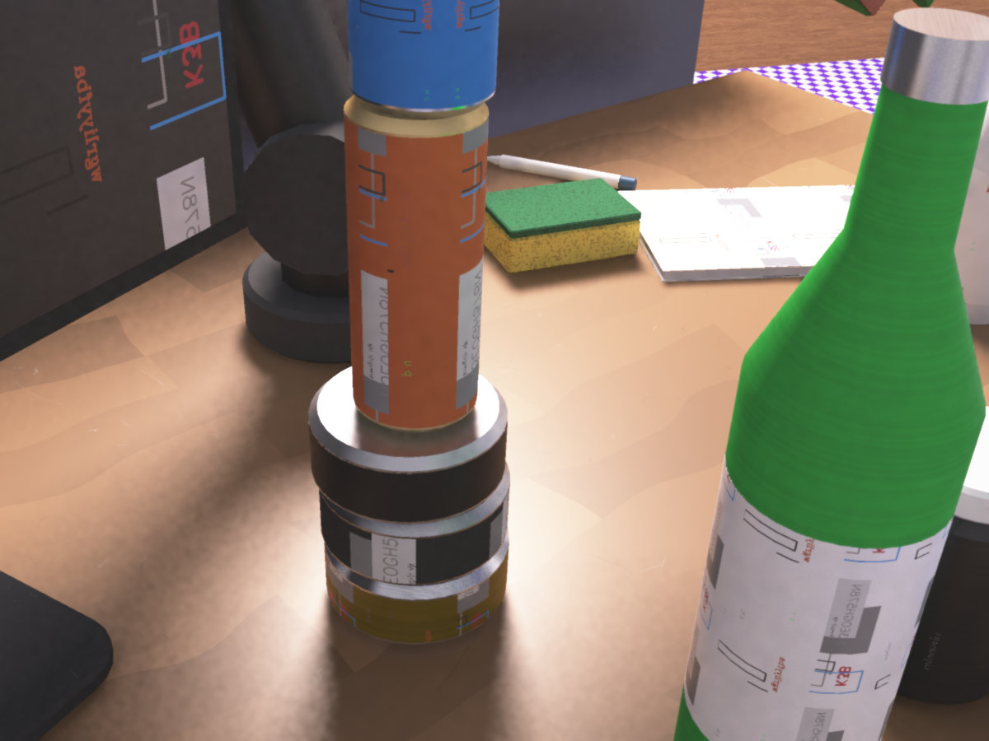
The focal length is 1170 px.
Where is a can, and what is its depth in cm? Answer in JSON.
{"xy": [414, 263], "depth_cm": 43.3}
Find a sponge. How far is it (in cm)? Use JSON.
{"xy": [560, 225], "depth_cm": 81.7}
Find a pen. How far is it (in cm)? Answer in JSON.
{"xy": [562, 171], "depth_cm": 96.4}
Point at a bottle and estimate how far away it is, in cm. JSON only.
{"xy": [851, 429], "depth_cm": 34.2}
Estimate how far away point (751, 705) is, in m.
0.409
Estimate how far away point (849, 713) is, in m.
0.402
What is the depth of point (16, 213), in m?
0.481
